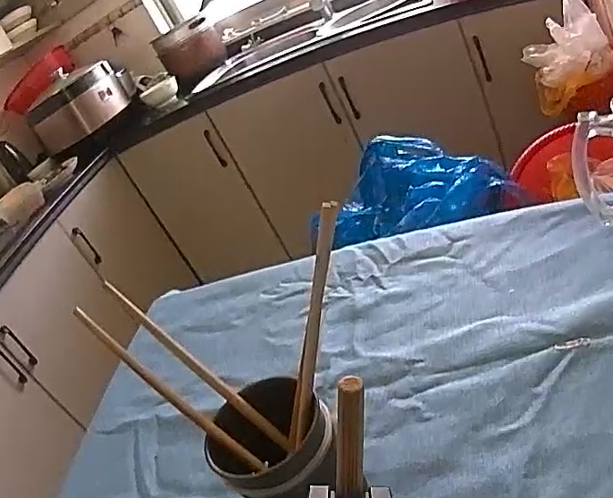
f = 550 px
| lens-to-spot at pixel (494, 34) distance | 1.27 meters |
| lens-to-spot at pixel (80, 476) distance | 0.51 meters |
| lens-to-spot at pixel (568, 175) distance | 0.86 meters |
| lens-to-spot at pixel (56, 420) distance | 1.20 meters |
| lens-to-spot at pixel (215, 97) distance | 1.52 meters |
